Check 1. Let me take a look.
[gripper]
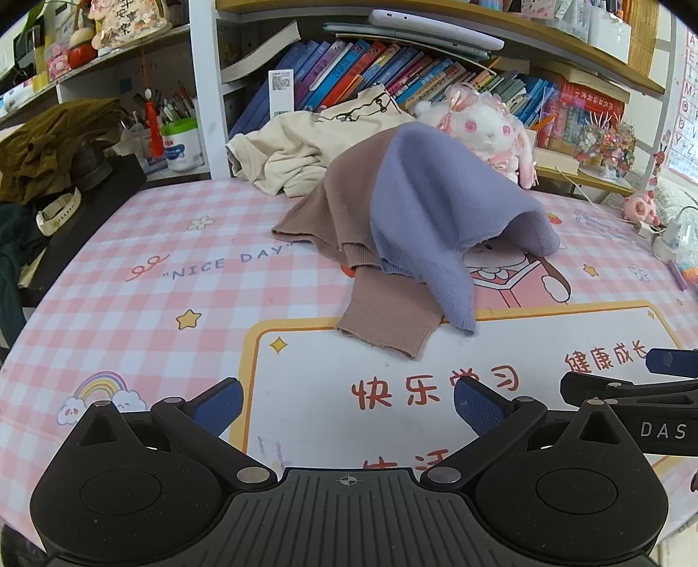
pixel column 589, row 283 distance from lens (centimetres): 33.4
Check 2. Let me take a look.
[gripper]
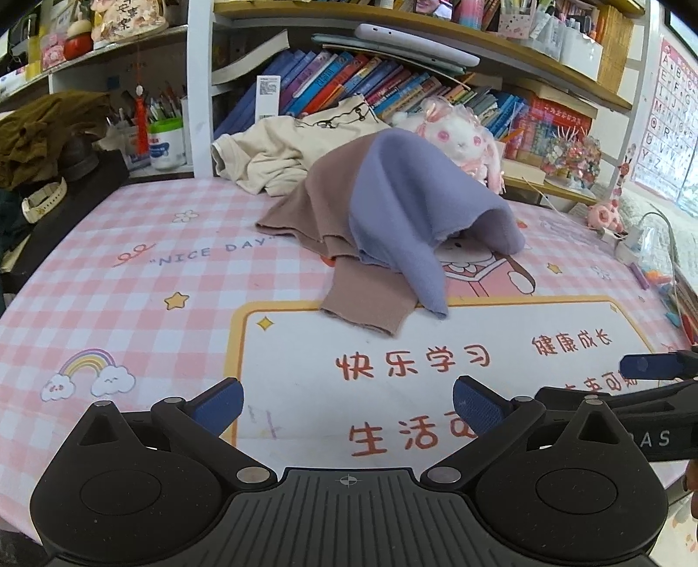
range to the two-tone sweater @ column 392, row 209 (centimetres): 31.0
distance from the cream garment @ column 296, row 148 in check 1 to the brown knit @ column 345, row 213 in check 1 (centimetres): 20.3
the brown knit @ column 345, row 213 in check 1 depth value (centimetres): 34.7
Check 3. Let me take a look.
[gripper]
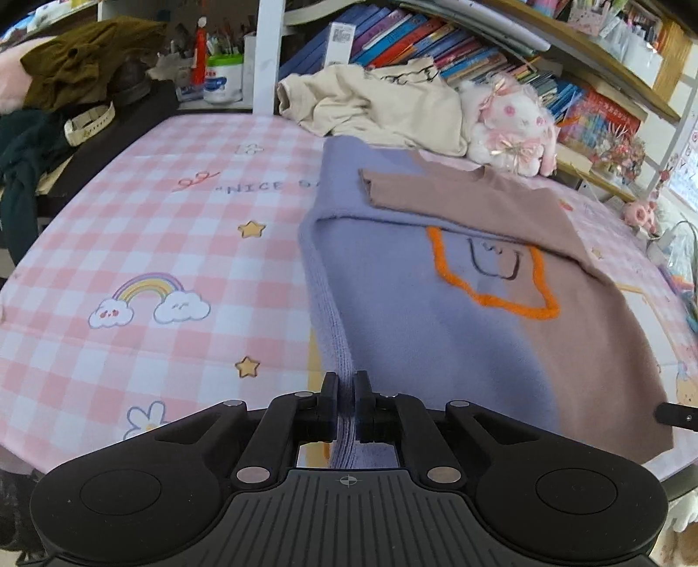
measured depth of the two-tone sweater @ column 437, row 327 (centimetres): 21.4
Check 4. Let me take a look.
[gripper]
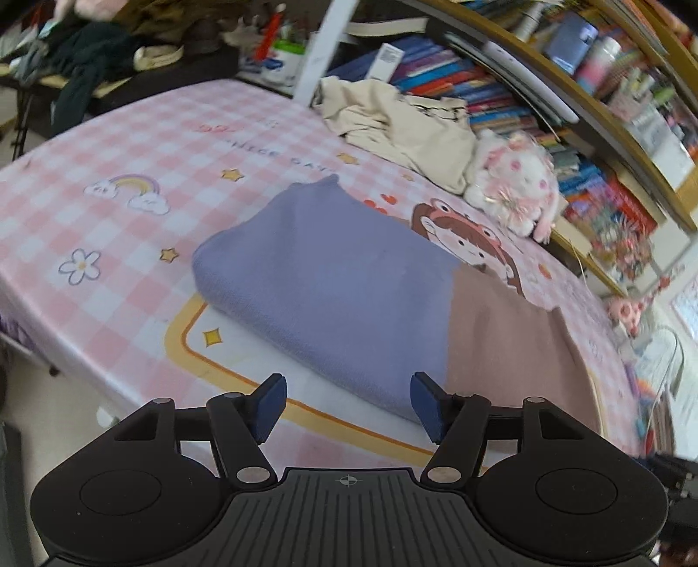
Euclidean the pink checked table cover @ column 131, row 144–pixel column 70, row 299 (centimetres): 23.6
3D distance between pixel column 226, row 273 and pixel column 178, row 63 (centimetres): 52.8
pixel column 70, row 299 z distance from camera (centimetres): 17.1
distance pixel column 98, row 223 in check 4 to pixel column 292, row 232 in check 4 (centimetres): 17.9
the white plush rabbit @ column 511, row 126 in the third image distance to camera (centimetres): 44.5
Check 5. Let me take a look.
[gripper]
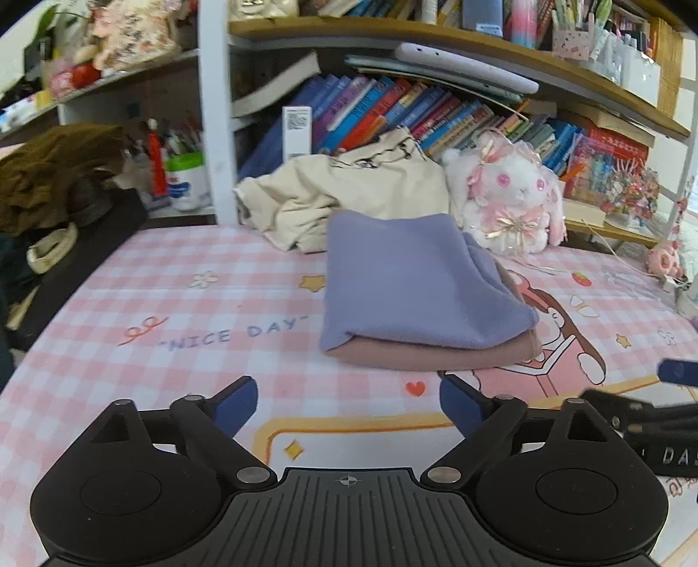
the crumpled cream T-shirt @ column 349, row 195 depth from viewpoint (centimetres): 43.6
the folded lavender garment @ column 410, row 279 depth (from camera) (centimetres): 30.2
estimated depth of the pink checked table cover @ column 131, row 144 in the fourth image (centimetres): 29.6
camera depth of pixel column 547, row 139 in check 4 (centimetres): 54.4
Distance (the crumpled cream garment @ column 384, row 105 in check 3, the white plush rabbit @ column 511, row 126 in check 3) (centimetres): 21.7
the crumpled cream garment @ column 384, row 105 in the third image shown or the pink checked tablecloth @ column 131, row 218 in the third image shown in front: pink checked tablecloth
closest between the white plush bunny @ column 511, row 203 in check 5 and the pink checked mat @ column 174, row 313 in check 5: pink checked mat
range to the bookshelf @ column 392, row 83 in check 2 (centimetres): 51.9
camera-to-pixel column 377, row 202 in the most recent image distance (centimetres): 44.6
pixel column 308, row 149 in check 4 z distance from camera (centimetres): 43.5
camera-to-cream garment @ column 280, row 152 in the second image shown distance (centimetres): 49.0
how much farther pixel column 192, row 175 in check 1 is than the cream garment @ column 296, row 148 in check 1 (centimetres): 9.4
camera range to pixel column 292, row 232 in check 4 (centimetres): 26.1
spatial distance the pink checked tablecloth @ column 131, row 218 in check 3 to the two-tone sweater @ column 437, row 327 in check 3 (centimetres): 31.0
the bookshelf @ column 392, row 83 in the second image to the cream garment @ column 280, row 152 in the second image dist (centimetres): 26.4
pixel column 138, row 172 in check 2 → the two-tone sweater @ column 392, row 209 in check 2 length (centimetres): 58.0
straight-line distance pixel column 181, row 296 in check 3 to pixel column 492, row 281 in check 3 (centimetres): 26.5
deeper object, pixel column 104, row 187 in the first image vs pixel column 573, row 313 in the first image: pixel column 104, row 187 in the first image
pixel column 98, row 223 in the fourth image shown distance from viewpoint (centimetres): 21.7
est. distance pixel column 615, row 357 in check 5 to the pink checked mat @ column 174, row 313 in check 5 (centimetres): 51.2
